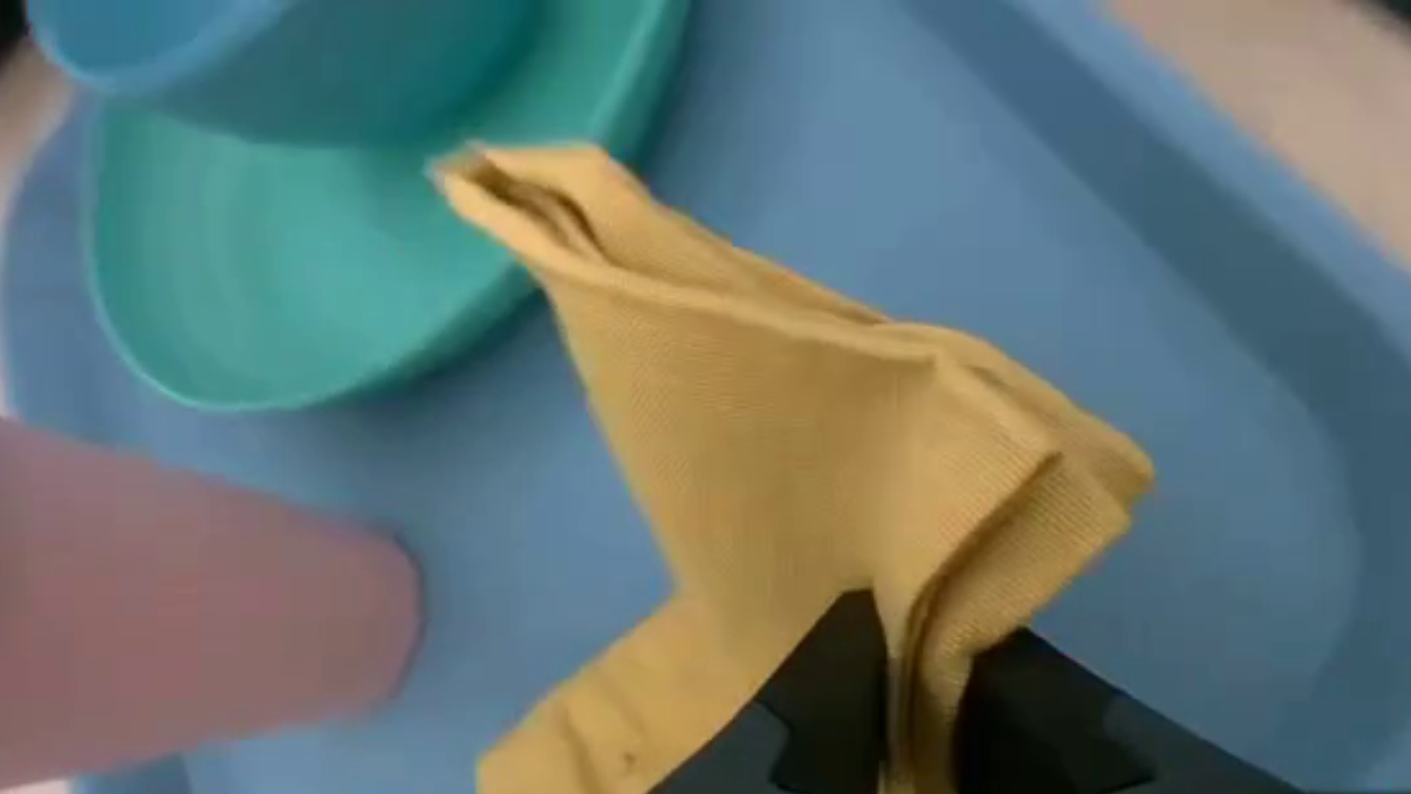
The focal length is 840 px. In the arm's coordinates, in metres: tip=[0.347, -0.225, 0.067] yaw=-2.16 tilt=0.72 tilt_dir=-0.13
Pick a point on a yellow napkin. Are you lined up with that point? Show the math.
Yellow napkin: at (957, 605)
Where the gripper would land if it went straight down: (898, 616)
Gap right in the image ≈ 0.012 m
Gap up in the image ≈ -0.002 m
Image right, in the arm's axes = (cos(yaw), sin(yaw)) = (cos(-2.16), sin(-2.16)) = (-0.556, -0.831)
Image up, in the arm's axes = (-sin(yaw), cos(yaw)) = (0.831, -0.556)
Move = gap right × image right + gap up × image up = 0.012 × (-0.556, -0.831) + (-0.002) × (0.831, -0.556) = (-0.008, -0.009) m
Target = tip + move = (0.347, -0.225) + (-0.008, -0.009) = (0.339, -0.234) m
Distance to move = √((-0.008)² + (-0.009)²) = 0.012 m
Lined up (within 0.02 m)? 0.012 < 0.02, so yes
